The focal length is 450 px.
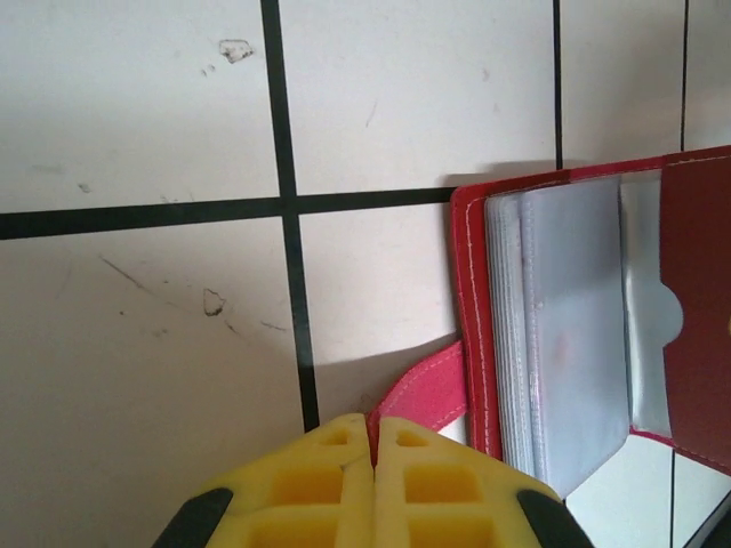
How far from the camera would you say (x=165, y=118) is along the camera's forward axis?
0.079 m

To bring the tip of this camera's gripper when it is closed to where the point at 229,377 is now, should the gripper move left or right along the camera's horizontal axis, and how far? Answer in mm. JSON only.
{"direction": "left", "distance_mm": 28}

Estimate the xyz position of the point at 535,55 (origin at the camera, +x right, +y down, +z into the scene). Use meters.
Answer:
(0.053, -0.068, 0.138)

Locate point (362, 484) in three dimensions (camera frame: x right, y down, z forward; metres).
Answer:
(0.000, 0.030, 0.065)

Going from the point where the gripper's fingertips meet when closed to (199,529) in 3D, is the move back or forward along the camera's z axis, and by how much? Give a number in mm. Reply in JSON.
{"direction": "back", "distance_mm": 39}

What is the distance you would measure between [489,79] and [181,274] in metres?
0.099

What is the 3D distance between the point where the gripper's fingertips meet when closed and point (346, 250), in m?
0.042

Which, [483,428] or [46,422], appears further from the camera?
[483,428]

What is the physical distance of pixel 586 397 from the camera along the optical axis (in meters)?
0.134

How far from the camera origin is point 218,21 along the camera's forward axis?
0.083 m

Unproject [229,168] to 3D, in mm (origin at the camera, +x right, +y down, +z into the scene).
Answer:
(-26, -21, 87)

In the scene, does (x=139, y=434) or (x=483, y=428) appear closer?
(x=139, y=434)

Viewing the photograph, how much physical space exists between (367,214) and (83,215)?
57 mm

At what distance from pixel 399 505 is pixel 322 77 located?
0.083 m

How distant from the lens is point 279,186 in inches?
3.66

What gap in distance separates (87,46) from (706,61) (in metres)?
0.258

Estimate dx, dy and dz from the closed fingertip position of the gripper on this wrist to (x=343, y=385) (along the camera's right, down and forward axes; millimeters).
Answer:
(-6, -9, 13)

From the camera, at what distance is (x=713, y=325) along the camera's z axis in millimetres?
129

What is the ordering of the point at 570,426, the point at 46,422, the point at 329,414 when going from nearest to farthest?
the point at 46,422 → the point at 329,414 → the point at 570,426

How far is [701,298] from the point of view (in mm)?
129

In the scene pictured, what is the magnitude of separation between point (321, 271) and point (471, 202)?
0.142ft

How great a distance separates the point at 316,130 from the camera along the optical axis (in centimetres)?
9.7

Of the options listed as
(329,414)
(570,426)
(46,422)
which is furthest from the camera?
(570,426)

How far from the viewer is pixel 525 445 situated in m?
0.120

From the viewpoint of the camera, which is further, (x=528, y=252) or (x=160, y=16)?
(x=528, y=252)

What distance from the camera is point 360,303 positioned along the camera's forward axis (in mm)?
107
